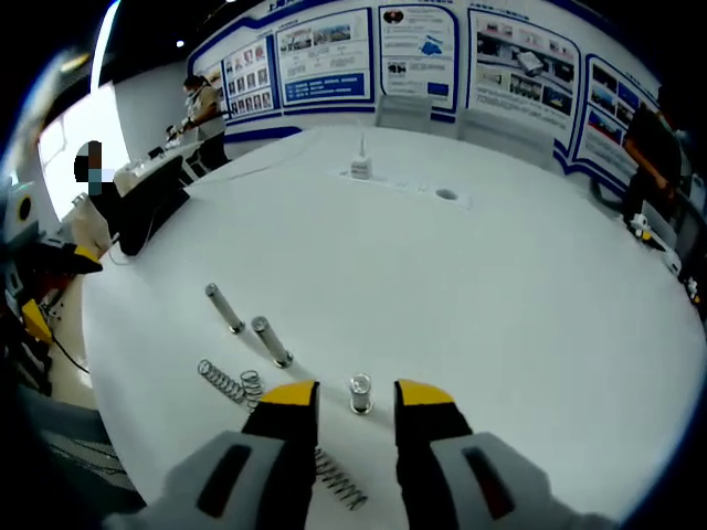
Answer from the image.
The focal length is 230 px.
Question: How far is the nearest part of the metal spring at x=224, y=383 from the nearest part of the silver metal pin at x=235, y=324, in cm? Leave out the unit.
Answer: 4

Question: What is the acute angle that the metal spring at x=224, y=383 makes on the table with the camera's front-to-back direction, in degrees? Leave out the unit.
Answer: 64

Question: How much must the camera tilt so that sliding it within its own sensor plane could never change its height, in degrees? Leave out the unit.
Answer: 47

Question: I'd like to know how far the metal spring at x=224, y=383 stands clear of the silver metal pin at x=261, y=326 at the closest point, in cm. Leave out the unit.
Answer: 4

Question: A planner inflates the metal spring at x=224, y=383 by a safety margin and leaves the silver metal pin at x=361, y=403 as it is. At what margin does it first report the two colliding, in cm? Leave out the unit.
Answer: 8

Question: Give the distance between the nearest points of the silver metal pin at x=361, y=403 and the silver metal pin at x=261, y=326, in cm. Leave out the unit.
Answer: 6

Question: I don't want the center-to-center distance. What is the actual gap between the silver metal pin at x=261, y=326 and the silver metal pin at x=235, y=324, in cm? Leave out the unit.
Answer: 5

